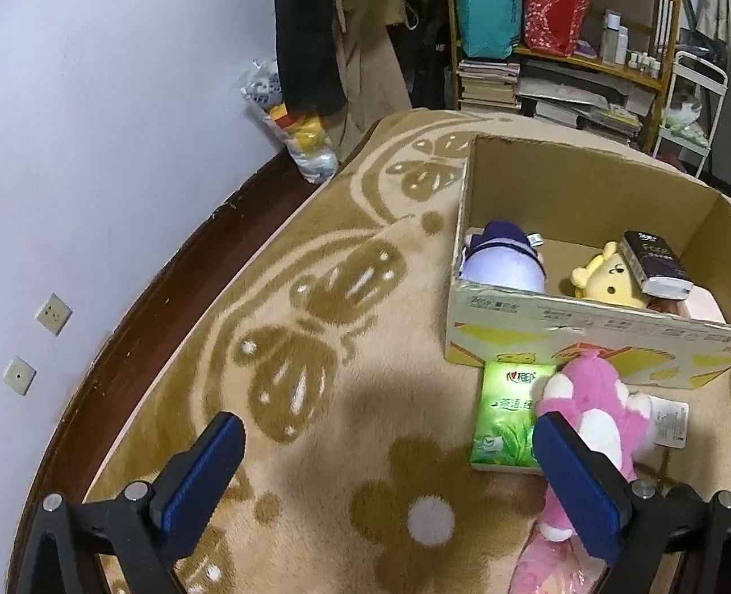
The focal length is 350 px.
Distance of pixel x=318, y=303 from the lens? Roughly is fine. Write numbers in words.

twelve inches

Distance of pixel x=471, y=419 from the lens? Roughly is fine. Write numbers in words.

nine inches

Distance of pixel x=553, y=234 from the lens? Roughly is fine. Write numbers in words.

twelve inches

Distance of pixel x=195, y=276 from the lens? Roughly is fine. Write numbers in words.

forty-two inches

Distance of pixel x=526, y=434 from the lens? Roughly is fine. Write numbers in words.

eight inches

